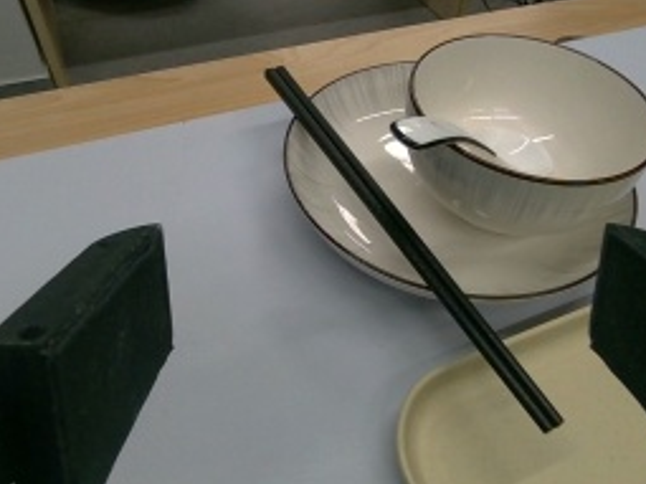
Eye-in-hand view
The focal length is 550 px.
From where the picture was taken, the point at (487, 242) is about 28.1 centimetres away.
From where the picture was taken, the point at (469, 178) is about 23.0 centimetres away.
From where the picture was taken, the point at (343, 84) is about 32.9 centimetres away.
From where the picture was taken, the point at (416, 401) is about 21.9 centimetres away.
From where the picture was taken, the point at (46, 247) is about 27.6 centimetres away.
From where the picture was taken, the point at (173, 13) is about 160.8 centimetres away.
